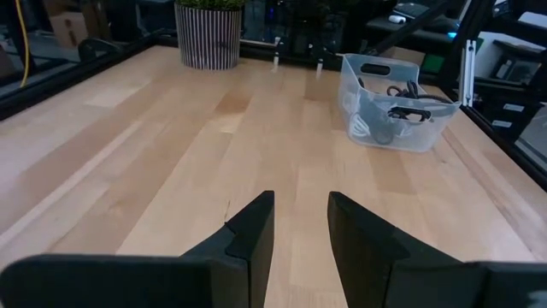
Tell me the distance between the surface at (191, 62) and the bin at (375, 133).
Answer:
Best guess: 41.2 centimeters.
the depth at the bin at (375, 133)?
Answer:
The camera is 39.7 centimeters from the bin at (375, 133).
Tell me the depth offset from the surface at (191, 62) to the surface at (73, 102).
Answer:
That's about -17.0 centimeters.
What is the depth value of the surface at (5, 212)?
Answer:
23.9 centimeters, roughly.
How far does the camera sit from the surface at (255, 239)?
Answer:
Its depth is about 6.7 centimeters.
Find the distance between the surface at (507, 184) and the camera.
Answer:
It's about 37.8 centimeters away.
